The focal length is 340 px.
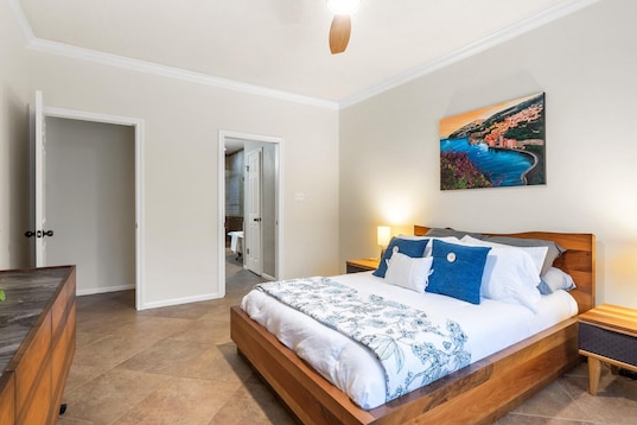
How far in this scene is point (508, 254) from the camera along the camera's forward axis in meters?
2.38

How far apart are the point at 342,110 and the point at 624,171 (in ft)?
11.4

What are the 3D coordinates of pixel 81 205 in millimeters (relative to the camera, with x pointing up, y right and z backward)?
(89, -3031, -4485)

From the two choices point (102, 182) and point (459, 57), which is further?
point (102, 182)

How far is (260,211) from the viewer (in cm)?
554

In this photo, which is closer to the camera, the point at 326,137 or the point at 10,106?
the point at 10,106

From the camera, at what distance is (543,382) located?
216 cm

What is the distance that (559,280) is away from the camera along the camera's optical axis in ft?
8.09

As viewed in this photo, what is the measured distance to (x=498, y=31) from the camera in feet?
9.45

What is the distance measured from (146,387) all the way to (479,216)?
117 inches

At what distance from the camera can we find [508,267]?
7.60ft

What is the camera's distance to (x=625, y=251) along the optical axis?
7.52ft

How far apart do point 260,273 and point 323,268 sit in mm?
1113

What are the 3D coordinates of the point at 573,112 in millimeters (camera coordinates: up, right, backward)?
(763, 1939, -2513)

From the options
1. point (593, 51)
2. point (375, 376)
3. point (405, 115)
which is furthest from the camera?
point (405, 115)

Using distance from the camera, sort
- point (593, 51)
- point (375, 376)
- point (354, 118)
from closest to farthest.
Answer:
point (375, 376) < point (593, 51) < point (354, 118)

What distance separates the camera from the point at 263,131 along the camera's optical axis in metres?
4.49

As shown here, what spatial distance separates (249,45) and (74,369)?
3.01m

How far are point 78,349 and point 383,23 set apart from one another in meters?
3.67

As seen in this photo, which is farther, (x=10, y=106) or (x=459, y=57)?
(x=459, y=57)

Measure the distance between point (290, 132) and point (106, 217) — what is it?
2.69 meters

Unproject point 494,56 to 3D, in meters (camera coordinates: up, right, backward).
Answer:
(1.41, 1.59, -3.00)

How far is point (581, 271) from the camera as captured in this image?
8.04 feet
